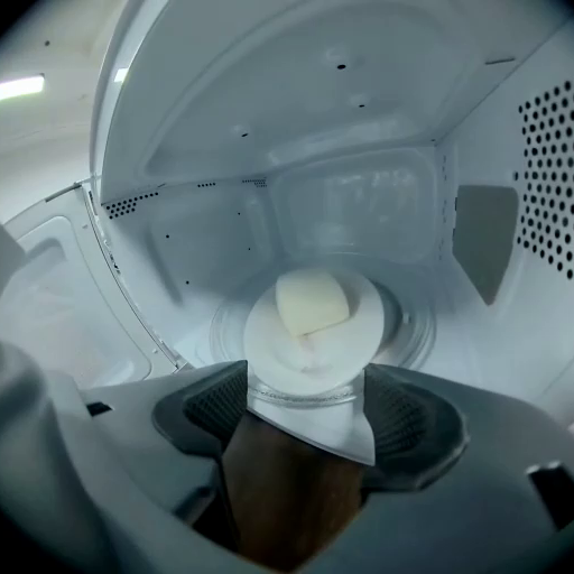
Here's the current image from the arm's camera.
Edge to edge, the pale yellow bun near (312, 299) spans 58 millimetres.
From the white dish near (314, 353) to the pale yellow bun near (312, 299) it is 43 millimetres.
